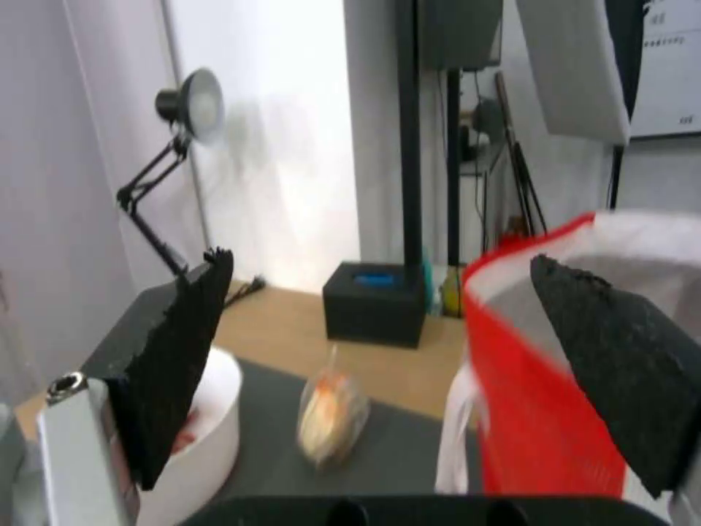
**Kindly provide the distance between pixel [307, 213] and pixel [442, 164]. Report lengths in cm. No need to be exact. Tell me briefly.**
Roughly 78 centimeters in a straight line.

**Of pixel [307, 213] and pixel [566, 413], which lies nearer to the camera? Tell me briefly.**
It looks like pixel [566, 413] is nearer.

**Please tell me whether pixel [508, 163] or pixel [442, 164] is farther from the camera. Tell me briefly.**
Farther: pixel [508, 163]

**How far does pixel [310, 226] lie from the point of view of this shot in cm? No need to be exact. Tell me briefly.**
It's roughly 94 centimeters from the lens.

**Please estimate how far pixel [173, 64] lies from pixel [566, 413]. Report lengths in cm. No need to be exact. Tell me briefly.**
Somewhere around 111 centimeters.

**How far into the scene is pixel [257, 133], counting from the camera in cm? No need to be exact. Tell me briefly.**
Looks like 93 centimeters.

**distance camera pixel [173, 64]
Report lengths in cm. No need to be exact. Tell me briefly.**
Somewhere near 98 centimeters.

